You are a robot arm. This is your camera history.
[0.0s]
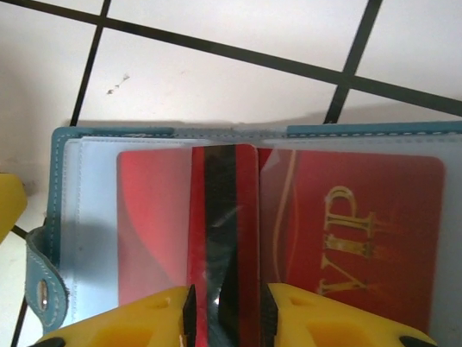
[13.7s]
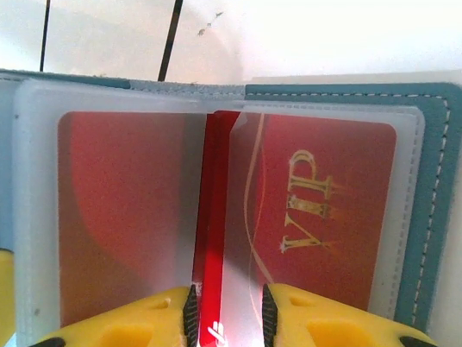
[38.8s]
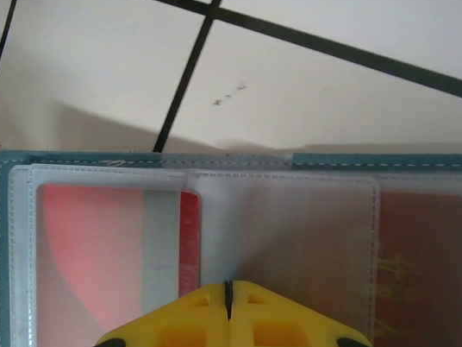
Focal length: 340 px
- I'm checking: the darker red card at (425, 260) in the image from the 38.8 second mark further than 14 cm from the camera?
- No.
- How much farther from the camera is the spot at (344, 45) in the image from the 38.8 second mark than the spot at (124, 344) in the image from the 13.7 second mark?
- 2.4 cm.
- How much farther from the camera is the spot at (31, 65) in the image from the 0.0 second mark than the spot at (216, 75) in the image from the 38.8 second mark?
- 4.3 cm.
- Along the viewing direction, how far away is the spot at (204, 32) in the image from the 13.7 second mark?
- 11.7 cm.
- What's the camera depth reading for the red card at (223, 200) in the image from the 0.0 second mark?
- 9.6 cm.
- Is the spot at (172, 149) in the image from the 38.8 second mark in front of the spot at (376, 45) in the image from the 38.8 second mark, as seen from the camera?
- No.
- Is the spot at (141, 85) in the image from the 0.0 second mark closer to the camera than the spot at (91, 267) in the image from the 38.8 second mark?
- No.
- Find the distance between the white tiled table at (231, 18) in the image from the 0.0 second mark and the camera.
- 11.6 cm.
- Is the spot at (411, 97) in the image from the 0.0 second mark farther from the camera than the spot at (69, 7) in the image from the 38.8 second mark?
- No.
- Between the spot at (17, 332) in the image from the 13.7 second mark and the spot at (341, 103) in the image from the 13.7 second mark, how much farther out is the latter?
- 2.1 cm.
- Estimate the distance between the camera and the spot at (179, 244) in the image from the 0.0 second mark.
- 11.0 cm.
